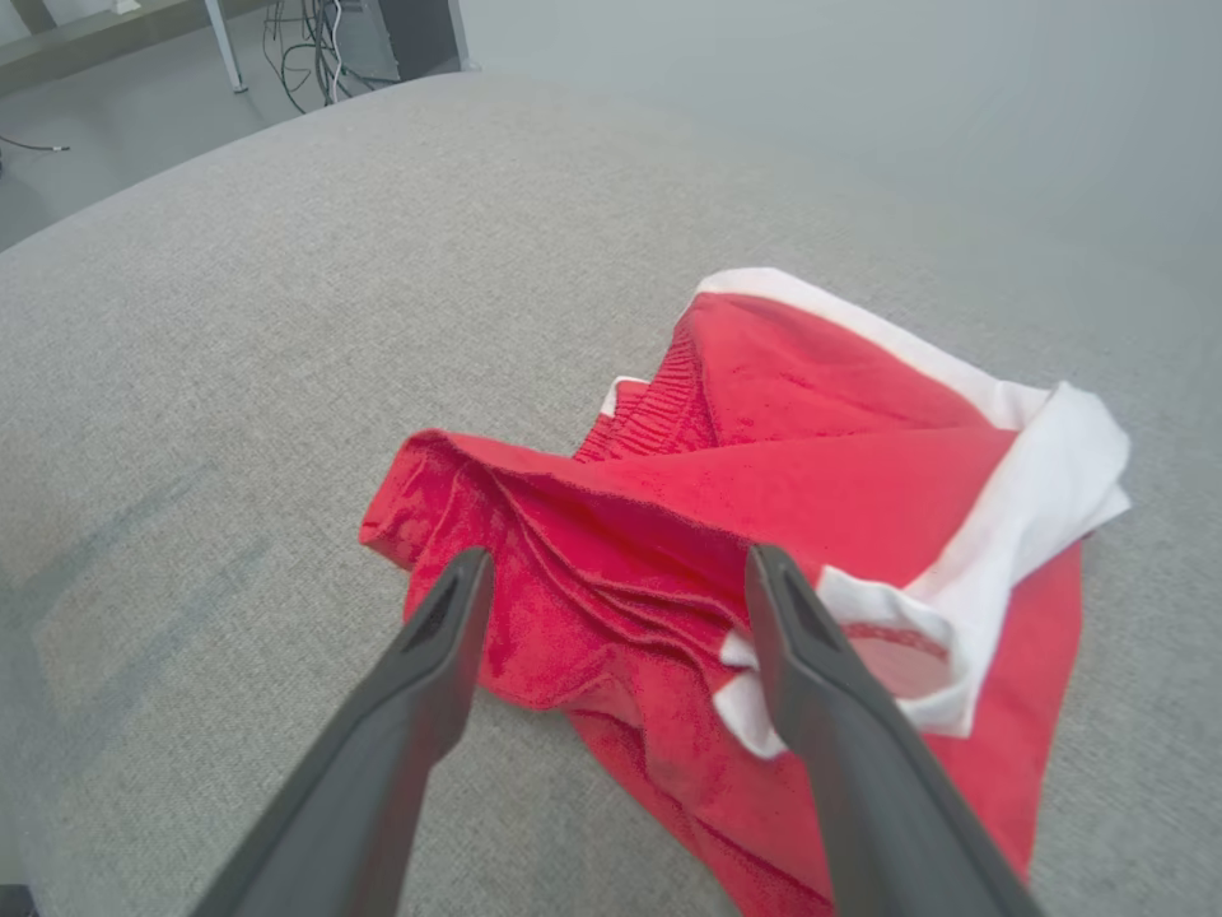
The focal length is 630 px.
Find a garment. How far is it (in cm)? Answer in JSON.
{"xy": [811, 437], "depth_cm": 17.3}
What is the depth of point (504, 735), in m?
0.17
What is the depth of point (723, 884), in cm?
12.7
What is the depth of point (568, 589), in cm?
13.3
